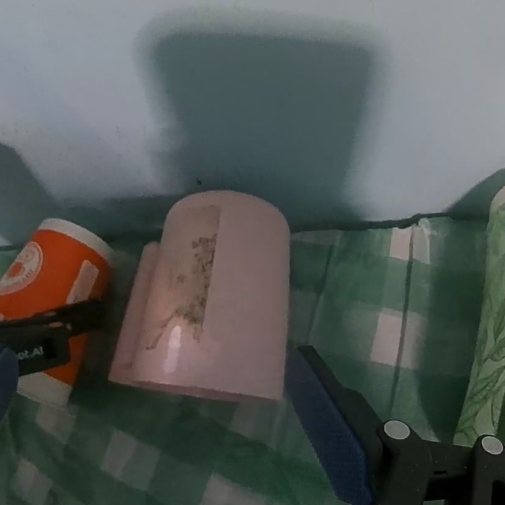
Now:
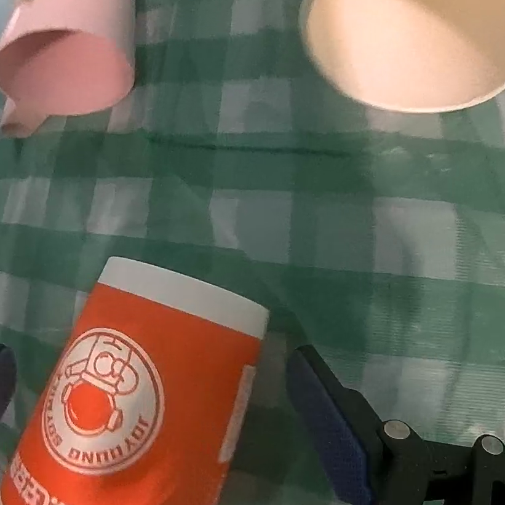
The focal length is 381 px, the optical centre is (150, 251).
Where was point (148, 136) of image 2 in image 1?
[271, 456]
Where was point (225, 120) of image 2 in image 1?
hidden
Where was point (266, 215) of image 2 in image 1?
out of view
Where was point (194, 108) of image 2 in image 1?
hidden
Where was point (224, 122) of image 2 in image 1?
hidden
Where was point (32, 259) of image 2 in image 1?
out of view
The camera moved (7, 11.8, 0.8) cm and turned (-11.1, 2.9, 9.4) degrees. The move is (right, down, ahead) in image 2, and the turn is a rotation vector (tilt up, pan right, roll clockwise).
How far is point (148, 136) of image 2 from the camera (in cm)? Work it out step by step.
Same point in image 1: (271, 456)
Lens distortion: too large to triangulate
Depth ≈ 18.6 cm
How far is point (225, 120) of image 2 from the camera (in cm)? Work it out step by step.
Same point in image 1: hidden, so can't triangulate
Depth ≈ 16.6 cm
